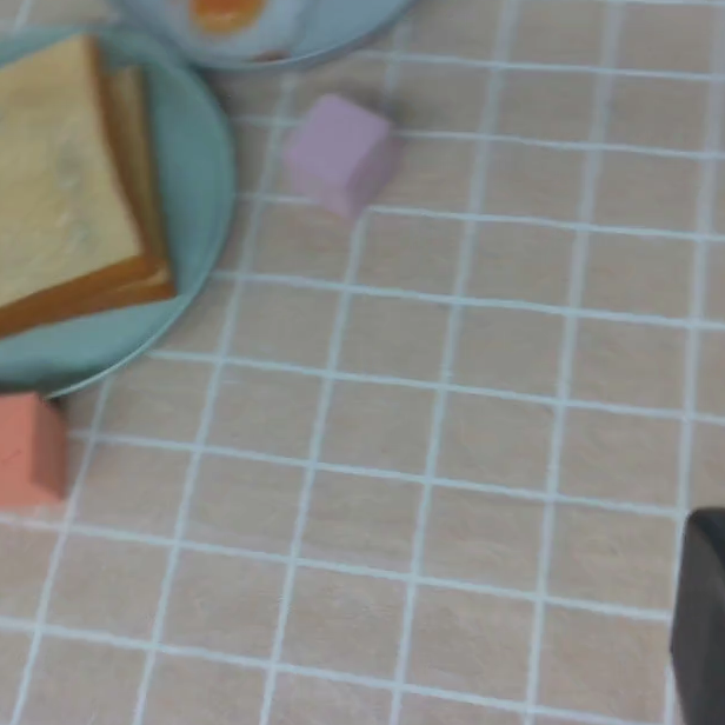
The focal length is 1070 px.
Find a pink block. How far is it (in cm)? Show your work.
Location: (339, 151)
Endpoints: (296, 129), (386, 181)
Size in the image = sqrt((386 - 296)^2 + (181 - 129)^2) = 104 px
Physical size: about 4.5 cm
Distance = focal length * physical size / size in the image = 1070 * 4.5 / 104 = 46.3 cm
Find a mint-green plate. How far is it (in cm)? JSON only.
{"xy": [52, 360], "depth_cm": 46.8}
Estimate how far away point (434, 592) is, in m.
0.407
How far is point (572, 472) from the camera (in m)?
0.415
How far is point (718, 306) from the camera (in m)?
0.431
